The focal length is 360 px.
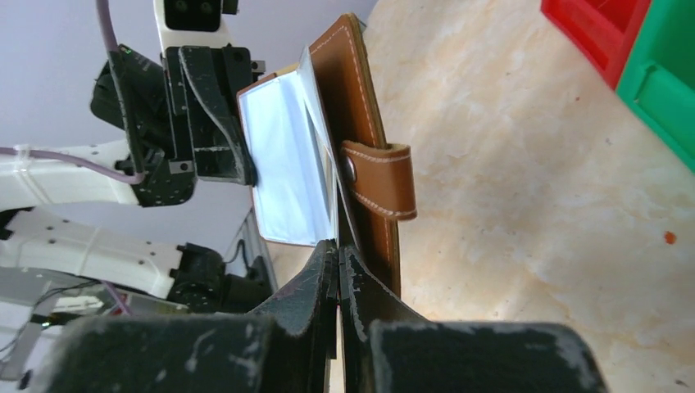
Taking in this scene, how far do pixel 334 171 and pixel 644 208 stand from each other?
187mm

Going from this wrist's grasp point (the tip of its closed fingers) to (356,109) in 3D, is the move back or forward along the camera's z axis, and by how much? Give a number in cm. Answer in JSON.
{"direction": "back", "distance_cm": 2.1}

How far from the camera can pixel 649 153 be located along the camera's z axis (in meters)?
0.210

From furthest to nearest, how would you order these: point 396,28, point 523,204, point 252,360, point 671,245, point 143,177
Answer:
point 396,28
point 143,177
point 523,204
point 671,245
point 252,360

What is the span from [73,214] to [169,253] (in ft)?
1.257

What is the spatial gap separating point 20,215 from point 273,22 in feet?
1.712

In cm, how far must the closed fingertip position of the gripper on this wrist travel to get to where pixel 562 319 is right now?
15.9

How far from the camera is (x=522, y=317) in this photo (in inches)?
9.23

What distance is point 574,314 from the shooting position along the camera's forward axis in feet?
0.689

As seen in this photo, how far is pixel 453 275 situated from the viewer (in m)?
0.294

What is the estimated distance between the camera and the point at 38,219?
431mm

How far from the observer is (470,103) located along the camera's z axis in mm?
360

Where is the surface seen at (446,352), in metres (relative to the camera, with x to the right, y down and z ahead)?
(0.009, 0.014, 0.032)

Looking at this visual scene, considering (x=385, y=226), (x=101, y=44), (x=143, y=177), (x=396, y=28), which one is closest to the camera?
(x=385, y=226)

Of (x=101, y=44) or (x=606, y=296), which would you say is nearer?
(x=606, y=296)

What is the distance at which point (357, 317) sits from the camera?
0.072 meters

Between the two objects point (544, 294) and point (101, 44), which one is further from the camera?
point (101, 44)

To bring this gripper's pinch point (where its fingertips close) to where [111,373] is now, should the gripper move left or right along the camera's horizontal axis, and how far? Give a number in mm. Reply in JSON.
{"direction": "left", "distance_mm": 17}

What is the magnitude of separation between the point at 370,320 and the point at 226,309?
0.527 metres

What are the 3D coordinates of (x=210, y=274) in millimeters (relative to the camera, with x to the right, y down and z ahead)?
(-202, 111, 518)

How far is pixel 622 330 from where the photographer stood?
0.618 ft

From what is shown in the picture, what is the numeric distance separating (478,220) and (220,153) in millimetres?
214

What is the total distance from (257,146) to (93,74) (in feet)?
2.028

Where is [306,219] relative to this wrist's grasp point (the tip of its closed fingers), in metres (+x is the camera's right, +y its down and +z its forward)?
(-0.019, -0.009, 0.047)

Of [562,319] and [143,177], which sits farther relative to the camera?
[143,177]

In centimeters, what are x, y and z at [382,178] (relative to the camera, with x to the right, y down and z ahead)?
(1.2, -0.7, 11.9)

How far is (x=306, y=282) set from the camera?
0.314ft
